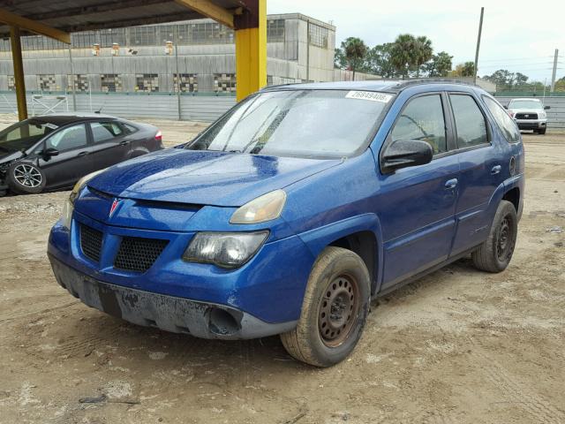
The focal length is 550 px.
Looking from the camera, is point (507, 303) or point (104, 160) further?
point (104, 160)

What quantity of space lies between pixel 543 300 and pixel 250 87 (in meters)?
7.12

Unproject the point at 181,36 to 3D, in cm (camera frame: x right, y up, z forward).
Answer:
(-913, 1583, 4956)

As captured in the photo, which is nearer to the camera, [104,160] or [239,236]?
[239,236]

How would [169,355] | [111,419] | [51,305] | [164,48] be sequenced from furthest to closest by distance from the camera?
[164,48] → [51,305] → [169,355] → [111,419]

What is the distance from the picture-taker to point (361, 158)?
349 cm

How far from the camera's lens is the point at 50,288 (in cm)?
480

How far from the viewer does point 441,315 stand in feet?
14.2

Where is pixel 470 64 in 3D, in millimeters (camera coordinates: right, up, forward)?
(23418, 18263, 68188)

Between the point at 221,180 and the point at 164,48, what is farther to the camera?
the point at 164,48

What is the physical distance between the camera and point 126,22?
13.8 meters

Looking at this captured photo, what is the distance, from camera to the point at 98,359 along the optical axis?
3.45 m

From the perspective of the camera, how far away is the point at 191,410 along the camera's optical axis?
289cm

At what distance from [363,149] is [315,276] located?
3.15ft

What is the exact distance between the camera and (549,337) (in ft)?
12.9

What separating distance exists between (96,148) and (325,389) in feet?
25.3

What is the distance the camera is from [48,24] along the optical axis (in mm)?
15148

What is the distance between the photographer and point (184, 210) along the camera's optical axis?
9.57 feet

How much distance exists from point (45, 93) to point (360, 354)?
4860 cm

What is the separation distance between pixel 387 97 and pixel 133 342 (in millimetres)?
2455

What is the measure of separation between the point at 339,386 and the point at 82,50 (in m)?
52.9

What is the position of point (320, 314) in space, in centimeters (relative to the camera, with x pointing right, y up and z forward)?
(22, -60, 322)

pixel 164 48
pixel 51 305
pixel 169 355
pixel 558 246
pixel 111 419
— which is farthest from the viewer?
pixel 164 48
